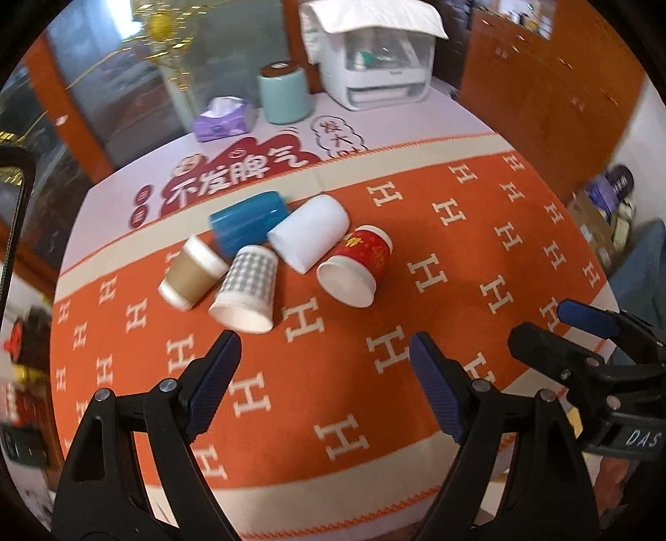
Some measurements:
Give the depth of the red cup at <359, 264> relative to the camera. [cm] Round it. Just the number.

27

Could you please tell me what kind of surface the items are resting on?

They are on a table covered with an orange cloth that has a repeated white H pattern.

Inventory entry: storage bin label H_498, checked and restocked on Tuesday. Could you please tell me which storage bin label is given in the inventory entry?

The storage bin label is H_498.

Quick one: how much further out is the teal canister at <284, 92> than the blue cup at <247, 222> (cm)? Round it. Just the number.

14

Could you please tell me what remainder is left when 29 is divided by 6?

The remainder is 5.

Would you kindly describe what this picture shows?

A wide-angle view shows black grippers reaching over a covered table in an indoor room, with several cups lying on their sides and a few household items toward the back.

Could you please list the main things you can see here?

Cups, tissue pack, teal canister, white container, tablecloth, wooden cabinet, black grippers

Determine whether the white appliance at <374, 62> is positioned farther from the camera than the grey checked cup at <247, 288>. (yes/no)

yes

